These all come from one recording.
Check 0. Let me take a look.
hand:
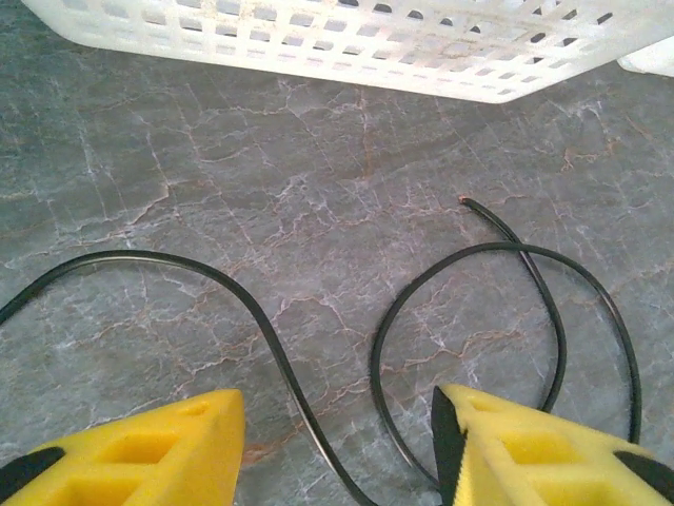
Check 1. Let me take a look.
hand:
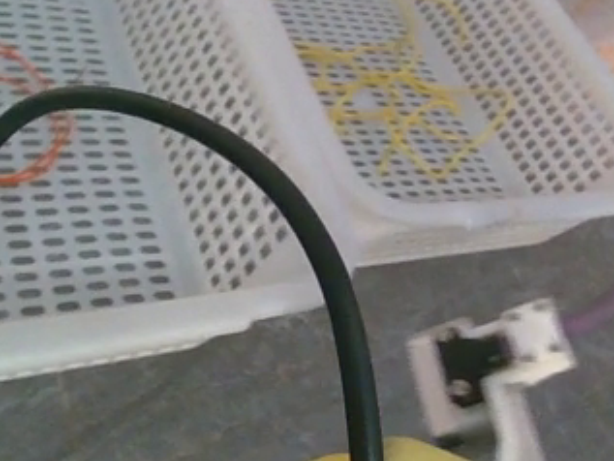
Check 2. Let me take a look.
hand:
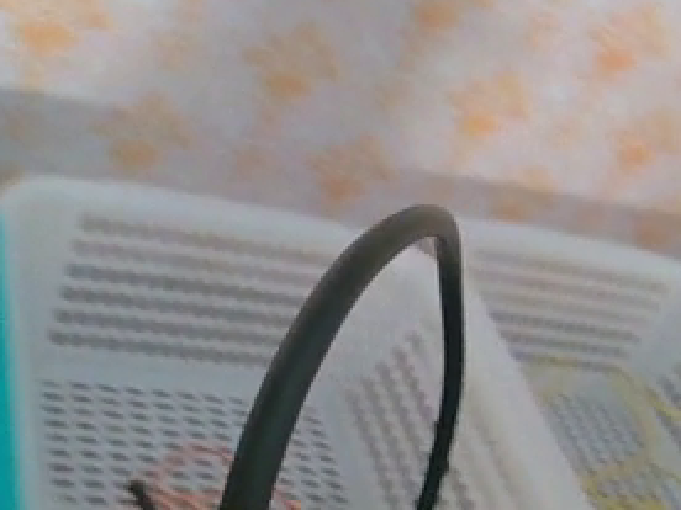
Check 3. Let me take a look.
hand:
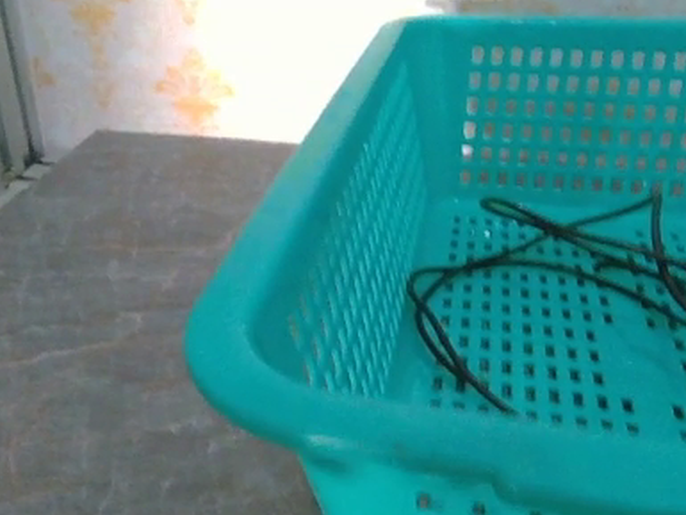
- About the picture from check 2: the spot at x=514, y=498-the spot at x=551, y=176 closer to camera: the spot at x=514, y=498
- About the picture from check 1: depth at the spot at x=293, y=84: 38.1 centimeters
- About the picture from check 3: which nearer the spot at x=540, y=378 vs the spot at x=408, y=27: the spot at x=540, y=378
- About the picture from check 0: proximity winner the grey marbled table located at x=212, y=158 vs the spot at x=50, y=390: the spot at x=50, y=390
